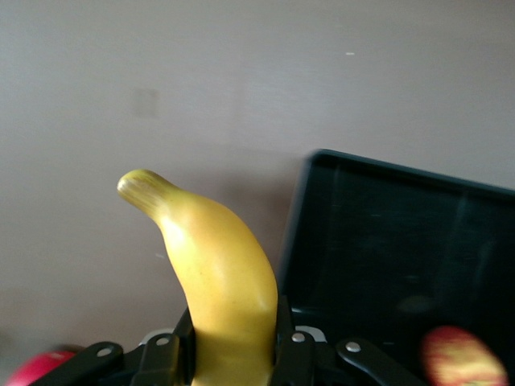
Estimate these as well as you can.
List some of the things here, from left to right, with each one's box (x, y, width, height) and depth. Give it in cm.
- red fruit: [6, 351, 70, 35], 33.9 cm
- black plastic tray: [278, 150, 237, 230], 34.9 cm
- red fruit: [422, 326, 87, 60], 31.0 cm

